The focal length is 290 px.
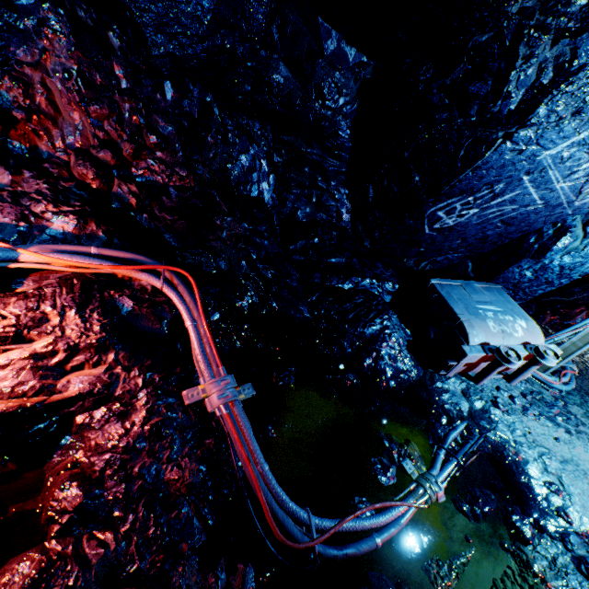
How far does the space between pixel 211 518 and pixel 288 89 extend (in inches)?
143

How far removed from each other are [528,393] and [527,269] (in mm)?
1724

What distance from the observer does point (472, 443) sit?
3016mm

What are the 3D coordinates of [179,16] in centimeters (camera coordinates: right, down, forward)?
(-97, -233, 246)

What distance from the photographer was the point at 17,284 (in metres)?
2.08

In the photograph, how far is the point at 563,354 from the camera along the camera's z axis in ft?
13.8

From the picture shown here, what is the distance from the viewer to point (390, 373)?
3.36 m

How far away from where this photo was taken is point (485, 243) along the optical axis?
434 centimetres

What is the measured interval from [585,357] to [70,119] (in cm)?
871

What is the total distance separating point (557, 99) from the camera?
2312mm

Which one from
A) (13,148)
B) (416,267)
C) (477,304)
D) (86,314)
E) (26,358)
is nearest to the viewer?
(26,358)

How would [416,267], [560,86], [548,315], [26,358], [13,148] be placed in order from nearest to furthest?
[26,358]
[560,86]
[13,148]
[416,267]
[548,315]

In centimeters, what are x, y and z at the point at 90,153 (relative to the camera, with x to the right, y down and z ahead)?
(-185, -128, 267)

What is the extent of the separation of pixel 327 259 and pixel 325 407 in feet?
6.40

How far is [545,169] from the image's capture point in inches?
117

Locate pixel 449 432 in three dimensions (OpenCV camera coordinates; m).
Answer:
(1.61, 1.43, 3.06)

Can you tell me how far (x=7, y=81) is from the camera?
2.34m

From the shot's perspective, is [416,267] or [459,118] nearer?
[459,118]

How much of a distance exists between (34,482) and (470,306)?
4502mm

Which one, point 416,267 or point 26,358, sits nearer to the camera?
point 26,358

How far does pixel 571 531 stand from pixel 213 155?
4.83m

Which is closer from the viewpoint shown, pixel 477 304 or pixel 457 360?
pixel 457 360

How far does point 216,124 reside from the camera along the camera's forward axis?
295 cm
